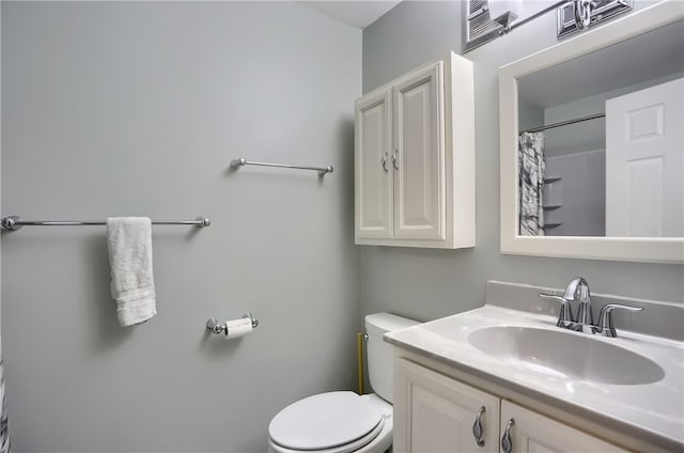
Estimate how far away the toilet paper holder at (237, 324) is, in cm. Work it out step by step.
Edge pixels: (206, 329), (258, 322)
Physical span: about 23.3 cm
Apparent span = sqrt((258 - 206)^2 + (329 - 322)^2) = 52 px
Focal length: about 340 px
Depth = focal length * physical span / apparent span = 340 * 23.3 / 52 = 152.3 cm
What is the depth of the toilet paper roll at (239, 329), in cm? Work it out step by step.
Edge pixels: (225, 330), (253, 325)
Physical span: about 12.4 cm
Apparent span = sqrt((253 - 225)^2 + (330 - 325)^2) = 28 px
Depth = focal length * physical span / apparent span = 340 * 12.4 / 28 = 150.6 cm
